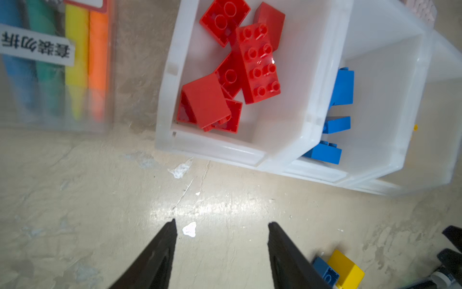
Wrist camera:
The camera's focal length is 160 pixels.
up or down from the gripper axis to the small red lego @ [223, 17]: Up.
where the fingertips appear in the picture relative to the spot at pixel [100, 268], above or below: Above.
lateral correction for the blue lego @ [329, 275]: Right.
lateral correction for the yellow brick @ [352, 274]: Right.
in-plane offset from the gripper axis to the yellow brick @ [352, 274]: 19.8 centimetres right, then 19.0 centimetres down.
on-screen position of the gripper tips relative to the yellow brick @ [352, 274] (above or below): Above.
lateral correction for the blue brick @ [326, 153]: Right.
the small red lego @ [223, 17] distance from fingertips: 17.7 centimetres.
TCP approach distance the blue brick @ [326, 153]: 11.0 centimetres.
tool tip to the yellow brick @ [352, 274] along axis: 6.9 centimetres.
